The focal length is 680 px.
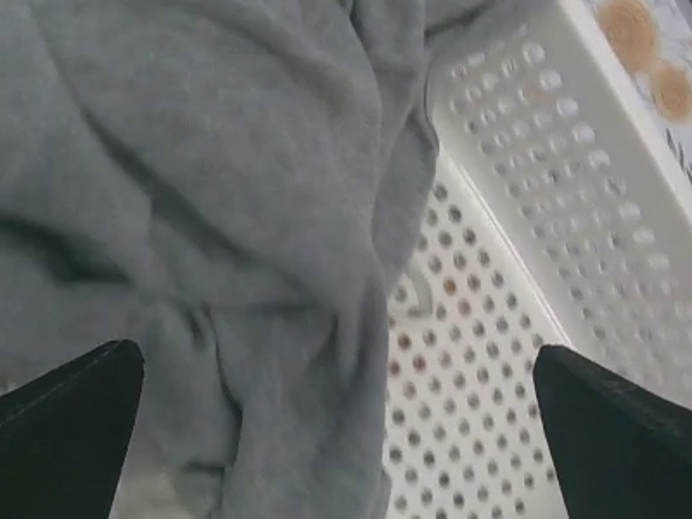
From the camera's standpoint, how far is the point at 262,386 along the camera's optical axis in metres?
0.204

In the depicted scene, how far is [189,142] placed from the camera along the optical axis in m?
0.180

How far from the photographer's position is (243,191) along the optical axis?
0.609ft

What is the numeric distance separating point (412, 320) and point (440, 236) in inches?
1.58

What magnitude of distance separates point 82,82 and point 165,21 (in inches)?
1.04

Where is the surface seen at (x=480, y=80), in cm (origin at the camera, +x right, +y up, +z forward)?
(5.6, 7.5, 28.6)

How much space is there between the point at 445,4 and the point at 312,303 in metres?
0.130

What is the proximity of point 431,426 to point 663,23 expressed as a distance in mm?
252

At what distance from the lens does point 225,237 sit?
18.8cm

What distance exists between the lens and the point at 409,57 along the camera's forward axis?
0.251m

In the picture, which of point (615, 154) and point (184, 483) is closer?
point (184, 483)

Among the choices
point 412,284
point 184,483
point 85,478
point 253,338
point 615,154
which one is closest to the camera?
point 85,478

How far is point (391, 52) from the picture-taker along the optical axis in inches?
9.77

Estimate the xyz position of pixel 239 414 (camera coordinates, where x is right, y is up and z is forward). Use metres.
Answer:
(-0.033, -0.048, 0.209)

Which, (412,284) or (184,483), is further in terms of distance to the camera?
(412,284)

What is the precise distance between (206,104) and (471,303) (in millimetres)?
166

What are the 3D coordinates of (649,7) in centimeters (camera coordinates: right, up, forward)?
(16.3, 13.5, 36.6)

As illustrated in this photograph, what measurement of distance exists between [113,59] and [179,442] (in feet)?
0.365

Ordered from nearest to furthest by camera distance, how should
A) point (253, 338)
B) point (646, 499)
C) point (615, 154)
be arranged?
point (646, 499) < point (253, 338) < point (615, 154)

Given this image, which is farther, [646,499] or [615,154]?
[615,154]

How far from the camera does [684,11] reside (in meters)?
0.380

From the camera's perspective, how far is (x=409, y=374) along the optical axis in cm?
29.1

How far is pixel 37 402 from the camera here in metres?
0.105
